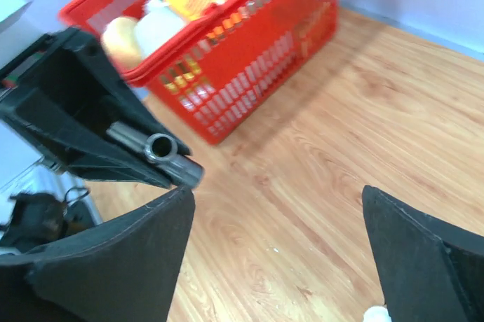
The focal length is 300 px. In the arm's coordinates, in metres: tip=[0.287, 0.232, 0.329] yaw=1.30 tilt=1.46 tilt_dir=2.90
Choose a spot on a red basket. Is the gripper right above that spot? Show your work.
Red basket: at (214, 72)
Spot straight below the gripper: (335, 292)
Offset right in the picture ≈ -0.145 m
Offset up in the picture ≈ 0.305 m
Picture right, in the arm's axes = (cos(yaw), sin(yaw)) = (cos(1.30), sin(1.30)) = (0.267, 0.964)
Picture up, in the arm's axes = (-sin(yaw), cos(yaw)) = (-0.964, 0.267)
Move = offset right × picture right + offset up × picture up = -0.145 × (0.267, 0.964) + 0.305 × (-0.964, 0.267) = (-0.333, -0.058) m
Target = tip + move = (0.287, 0.232) + (-0.333, -0.058) = (-0.046, 0.174) m
Distance to move = √((-0.333)² + (-0.058)²) = 0.338 m
Lined up (within 0.02 m)? 0.338 ≥ 0.02, so no
